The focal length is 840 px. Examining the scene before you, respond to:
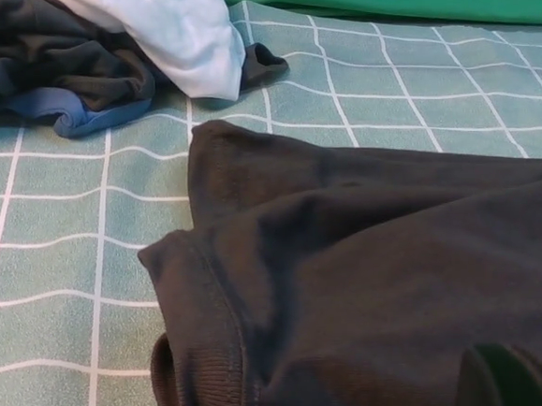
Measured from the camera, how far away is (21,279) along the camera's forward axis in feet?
1.149

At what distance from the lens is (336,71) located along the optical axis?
0.555m

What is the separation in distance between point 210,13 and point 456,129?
0.534 feet

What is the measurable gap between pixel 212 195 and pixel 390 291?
0.118 metres

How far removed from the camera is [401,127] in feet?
1.646

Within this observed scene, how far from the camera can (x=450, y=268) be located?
324 mm

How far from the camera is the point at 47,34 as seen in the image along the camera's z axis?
0.438 meters

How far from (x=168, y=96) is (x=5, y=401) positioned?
246 mm

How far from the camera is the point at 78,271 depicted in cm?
35.7

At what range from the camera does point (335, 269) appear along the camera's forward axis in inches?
12.84

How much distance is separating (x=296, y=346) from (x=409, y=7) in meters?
0.423

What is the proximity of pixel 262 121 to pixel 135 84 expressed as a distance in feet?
0.252

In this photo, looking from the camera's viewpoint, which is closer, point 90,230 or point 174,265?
point 174,265

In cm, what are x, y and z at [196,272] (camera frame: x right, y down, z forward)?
(-2.5, 2.3, 28.3)

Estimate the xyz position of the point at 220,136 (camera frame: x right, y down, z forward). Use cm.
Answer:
(-2.5, -3.3, 41.9)

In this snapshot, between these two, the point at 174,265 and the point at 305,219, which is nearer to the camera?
the point at 174,265

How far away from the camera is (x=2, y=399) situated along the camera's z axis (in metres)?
0.294

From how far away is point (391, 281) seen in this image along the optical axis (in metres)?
0.317

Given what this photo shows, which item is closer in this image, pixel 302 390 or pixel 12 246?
pixel 302 390

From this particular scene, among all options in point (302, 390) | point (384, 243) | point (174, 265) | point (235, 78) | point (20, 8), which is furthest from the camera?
point (235, 78)

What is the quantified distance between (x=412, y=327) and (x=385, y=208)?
3.37 inches

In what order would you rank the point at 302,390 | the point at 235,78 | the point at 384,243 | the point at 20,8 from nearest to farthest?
the point at 302,390, the point at 384,243, the point at 20,8, the point at 235,78

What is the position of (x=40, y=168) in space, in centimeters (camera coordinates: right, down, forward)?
(-11.7, -1.7, 42.2)
